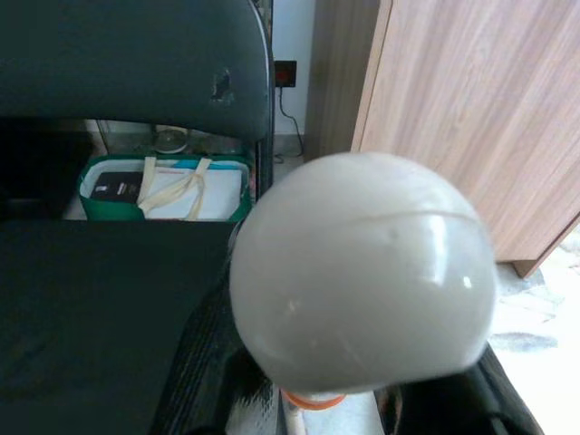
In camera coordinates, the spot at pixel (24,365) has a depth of 37 cm.
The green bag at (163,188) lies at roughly 81 cm from the camera.
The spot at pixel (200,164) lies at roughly 85 cm from the camera.
